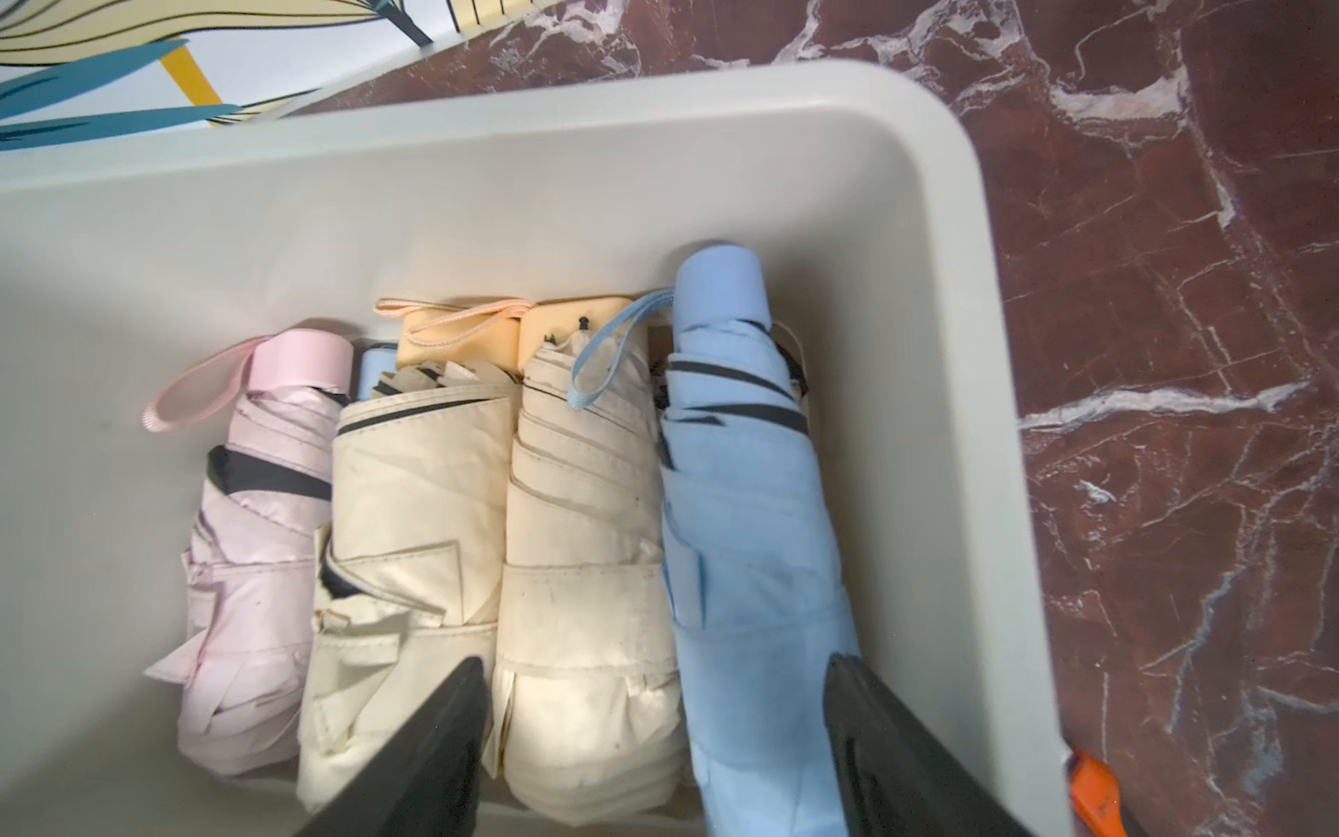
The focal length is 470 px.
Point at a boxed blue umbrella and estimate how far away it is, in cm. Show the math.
Location: (754, 523)
Edge pixels: (665, 573), (831, 525)
Span in the image = √((831 − 665)² + (573 − 525)²) = 173 px
True span ≈ 4.6 cm
Depth = focal length × true span ÷ span in the image = 470 × 4.6 ÷ 173 = 12.5 cm
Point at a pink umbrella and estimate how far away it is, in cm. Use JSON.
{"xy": [247, 579], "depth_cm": 17.4}
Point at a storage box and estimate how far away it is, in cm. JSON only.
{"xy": [941, 363], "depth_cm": 9.2}
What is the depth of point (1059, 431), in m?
0.221
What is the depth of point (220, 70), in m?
0.315
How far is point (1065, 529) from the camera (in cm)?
21.3
